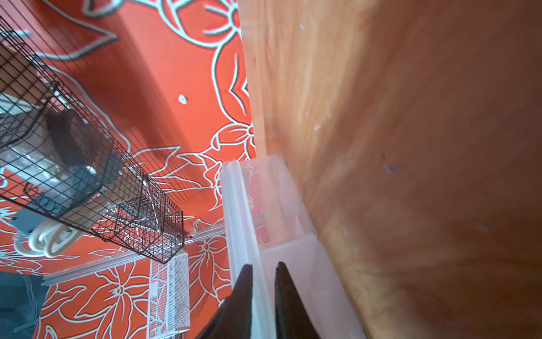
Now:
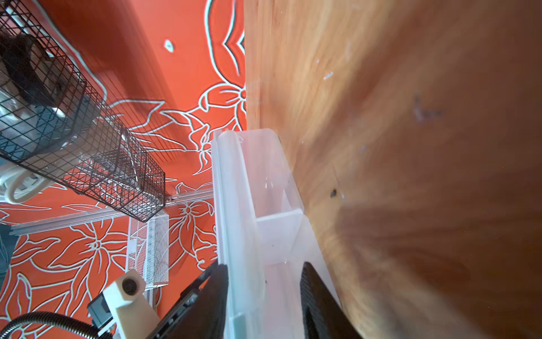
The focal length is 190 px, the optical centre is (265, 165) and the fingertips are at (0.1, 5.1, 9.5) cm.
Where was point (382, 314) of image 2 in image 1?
out of view
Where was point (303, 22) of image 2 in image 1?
[293, 81]
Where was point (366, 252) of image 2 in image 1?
[374, 287]
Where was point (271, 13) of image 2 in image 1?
[267, 70]
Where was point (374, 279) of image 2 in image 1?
[384, 314]
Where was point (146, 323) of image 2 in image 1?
out of view
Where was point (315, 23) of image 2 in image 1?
[301, 84]
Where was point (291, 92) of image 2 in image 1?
[290, 133]
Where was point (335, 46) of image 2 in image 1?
[318, 105]
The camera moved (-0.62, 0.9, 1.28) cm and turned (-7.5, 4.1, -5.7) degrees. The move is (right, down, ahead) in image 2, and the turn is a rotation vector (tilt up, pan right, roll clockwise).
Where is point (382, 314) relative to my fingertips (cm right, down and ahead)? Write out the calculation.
Same point in image 1: out of view, so can't triangulate
Depth by eye ≈ 7.8 cm
Right of the camera ≈ 4.9 cm
Down from the camera ≈ 5.7 cm
Offset = (right, down, depth) − fingertips = (4.9, 5.7, 7.8) − (0.1, 5.1, 9.5) = (4.8, 0.6, -1.7) cm
Between the fingers? maybe
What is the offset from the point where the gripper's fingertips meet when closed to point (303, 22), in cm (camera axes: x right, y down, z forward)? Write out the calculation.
Same point in image 1: (293, 81)
Lens distortion: small
Without the rotation = (293, 81) rotated by (7.5, -4.1, 5.7) degrees = (291, 53)
Shift in y = 53 − 22 = 31 px
Pixels from centre = 53 − 165 = -112 px
Depth = (focal length × move down − pixels from centre × move ahead) ÷ shift = (190 × 0.9 − (-112) × 1.28) ÷ 31 = (171 − (-143.36)) ÷ 31 = 314.36 ÷ 31 = 10.1 cm
Right of the camera ≈ 2.1 cm
Down from the camera ≈ -7.1 cm
Offset = (right, down, depth) − fingertips = (2.1, -7.1, 10.1) − (0.1, 5.1, 9.5) = (2.0, -12.2, 0.6) cm
Between the fingers? no
